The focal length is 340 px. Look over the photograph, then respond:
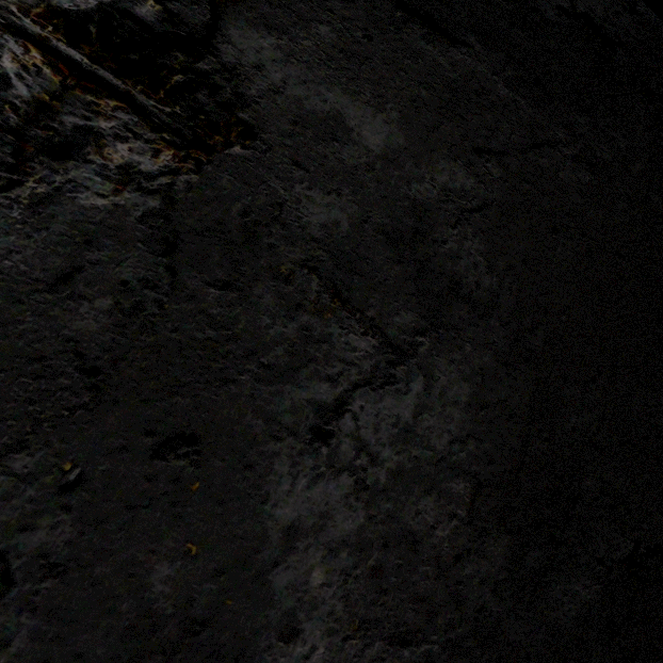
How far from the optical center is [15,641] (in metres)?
0.79

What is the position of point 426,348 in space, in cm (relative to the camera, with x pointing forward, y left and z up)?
(132, -37, -6)

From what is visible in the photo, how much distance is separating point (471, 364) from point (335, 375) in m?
0.58

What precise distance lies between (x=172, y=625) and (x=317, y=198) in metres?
1.38

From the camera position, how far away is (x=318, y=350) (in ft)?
3.84

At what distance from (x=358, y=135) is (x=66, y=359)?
1.31 meters

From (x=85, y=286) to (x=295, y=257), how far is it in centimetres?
64

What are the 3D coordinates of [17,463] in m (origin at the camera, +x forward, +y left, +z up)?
(0.85, 0.79, -0.33)

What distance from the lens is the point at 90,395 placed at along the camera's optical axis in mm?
931

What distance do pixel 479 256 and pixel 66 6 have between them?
1.73 metres

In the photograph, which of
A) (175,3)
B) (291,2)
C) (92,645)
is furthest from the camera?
(291,2)

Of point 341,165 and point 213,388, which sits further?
point 341,165

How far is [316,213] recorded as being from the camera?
50.1 inches

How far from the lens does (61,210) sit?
100 centimetres

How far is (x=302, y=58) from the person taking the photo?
1392 mm

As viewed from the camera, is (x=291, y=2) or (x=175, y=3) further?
(x=291, y=2)

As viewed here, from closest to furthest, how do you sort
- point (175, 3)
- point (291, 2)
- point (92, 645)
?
1. point (92, 645)
2. point (175, 3)
3. point (291, 2)

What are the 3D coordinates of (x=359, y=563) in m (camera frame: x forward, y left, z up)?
(1.08, -0.09, -0.73)

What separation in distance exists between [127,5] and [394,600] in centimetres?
220

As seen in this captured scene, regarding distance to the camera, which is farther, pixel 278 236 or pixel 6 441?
pixel 278 236

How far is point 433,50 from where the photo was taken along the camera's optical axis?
1.66m

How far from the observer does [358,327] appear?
1239 mm

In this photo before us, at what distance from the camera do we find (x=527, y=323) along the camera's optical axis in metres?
1.51
